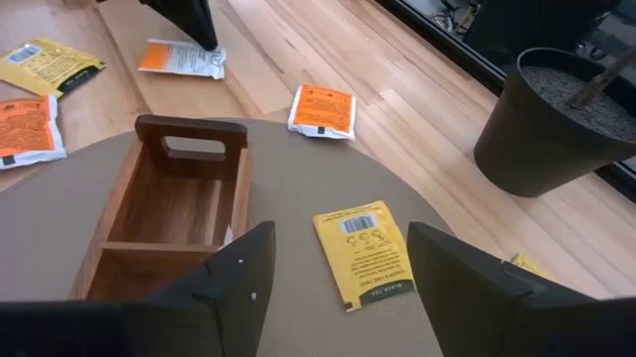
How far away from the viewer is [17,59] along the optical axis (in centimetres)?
29.3

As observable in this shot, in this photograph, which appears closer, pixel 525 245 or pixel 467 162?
pixel 525 245

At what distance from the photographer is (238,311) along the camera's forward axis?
0.07m

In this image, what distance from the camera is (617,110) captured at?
277 mm

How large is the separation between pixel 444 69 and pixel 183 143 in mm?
346

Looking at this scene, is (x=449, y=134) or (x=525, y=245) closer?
(x=525, y=245)

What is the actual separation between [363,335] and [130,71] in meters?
0.32

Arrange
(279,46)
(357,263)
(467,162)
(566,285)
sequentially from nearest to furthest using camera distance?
(357,263), (566,285), (467,162), (279,46)

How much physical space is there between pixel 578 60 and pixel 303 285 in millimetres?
320

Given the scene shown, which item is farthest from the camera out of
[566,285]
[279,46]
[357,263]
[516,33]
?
[516,33]

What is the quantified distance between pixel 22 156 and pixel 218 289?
26.5 cm

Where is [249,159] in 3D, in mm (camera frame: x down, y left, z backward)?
(-14, 45, -221)

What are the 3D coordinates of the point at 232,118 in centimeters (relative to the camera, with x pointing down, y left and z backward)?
(-5.9, 7.9, -30.5)

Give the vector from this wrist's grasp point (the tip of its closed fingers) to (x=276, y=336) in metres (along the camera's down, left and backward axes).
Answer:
(0.079, 0.034, -0.090)

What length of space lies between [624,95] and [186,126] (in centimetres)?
36.3

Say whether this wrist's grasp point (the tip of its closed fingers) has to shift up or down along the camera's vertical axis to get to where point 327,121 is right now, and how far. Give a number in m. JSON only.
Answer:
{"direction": "up", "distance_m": 0.075}

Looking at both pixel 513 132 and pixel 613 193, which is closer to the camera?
pixel 513 132

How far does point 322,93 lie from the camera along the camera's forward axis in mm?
340

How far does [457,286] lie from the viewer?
0.08 metres

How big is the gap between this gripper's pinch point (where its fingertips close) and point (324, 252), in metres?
0.13

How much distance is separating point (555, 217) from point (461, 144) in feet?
0.36

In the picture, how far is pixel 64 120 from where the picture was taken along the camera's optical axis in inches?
10.66

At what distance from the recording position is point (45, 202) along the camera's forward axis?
22.4 cm

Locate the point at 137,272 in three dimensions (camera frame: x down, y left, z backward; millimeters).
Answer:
(54, 105, -189)

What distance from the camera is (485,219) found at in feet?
0.94

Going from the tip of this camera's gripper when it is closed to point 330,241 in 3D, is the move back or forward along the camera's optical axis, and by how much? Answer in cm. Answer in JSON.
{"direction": "forward", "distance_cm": 13.1}

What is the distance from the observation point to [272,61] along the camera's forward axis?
1.223ft
